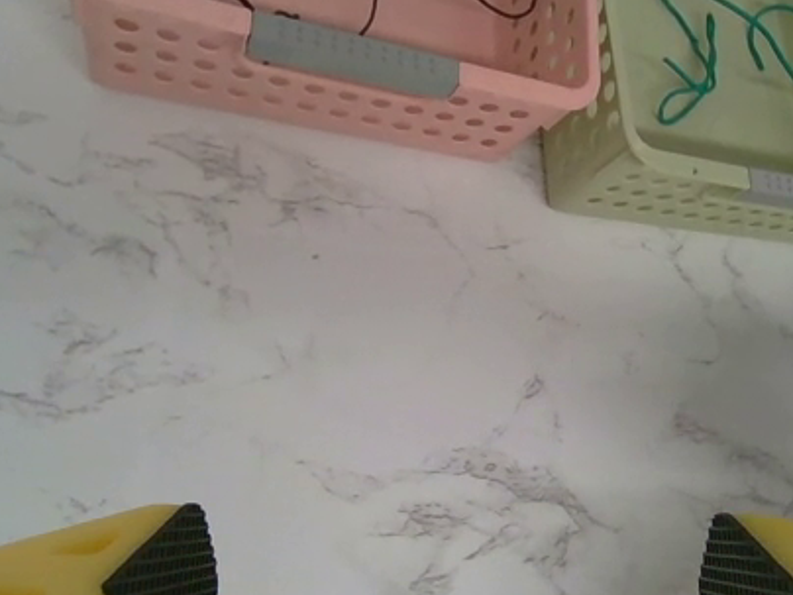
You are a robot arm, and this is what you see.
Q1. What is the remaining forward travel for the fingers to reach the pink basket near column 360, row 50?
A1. Around 223 millimetres.

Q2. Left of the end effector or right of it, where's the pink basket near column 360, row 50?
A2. Left.

